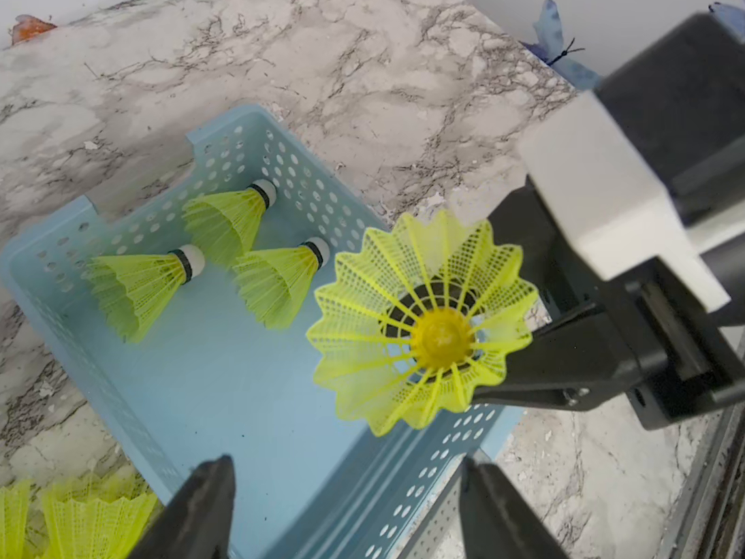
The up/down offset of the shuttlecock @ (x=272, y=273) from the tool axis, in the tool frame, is 11.4cm down.
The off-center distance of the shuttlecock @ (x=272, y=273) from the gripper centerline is 5.7cm left.
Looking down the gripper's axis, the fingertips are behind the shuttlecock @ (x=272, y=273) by 24.9cm.
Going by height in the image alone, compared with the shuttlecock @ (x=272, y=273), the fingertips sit lower.
